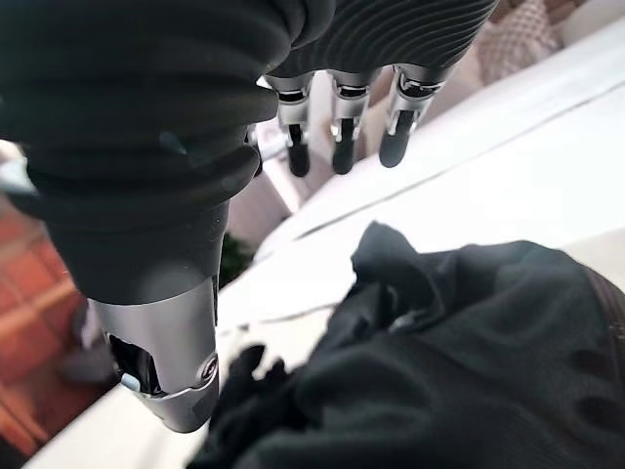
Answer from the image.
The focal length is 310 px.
What's the distance to the spot at (69, 234) from the camera position? [inches] Leave out the unit.
Answer: 2.1
Where along the depth axis is the spot at (168, 234), counting from the camera? [inches] Leave out the unit.
Answer: 2.3
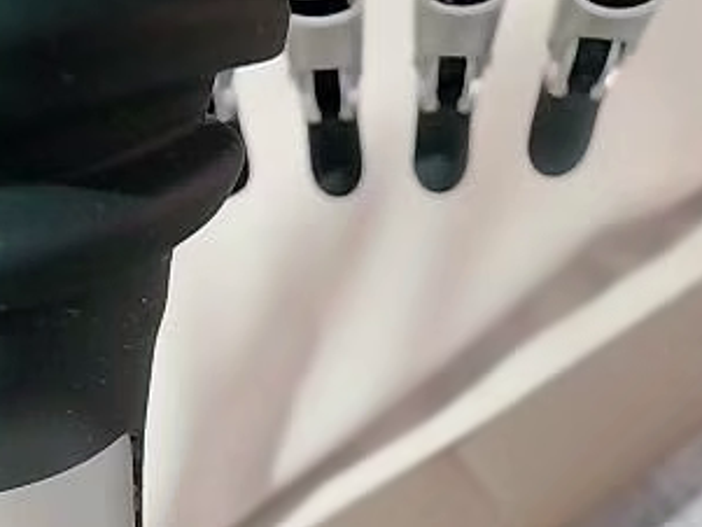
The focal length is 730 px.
What's the distance to the spot at (605, 374) from the camera position? [inches] Leave out the unit.
Answer: 16.3
Where along the depth axis is the spot at (141, 280), counting from the camera? [inches] Leave out the unit.
Answer: 2.5
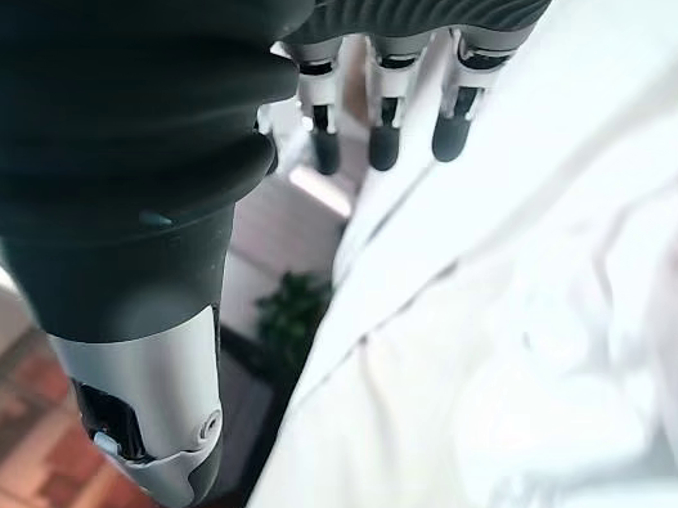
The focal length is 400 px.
What's the distance to the spot at (106, 133) from the camera position? [inches] Leave out the unit.
Answer: 2.0
Where along the depth axis is the spot at (339, 36), counting from the camera? [inches] Leave out the unit.
Answer: 4.1
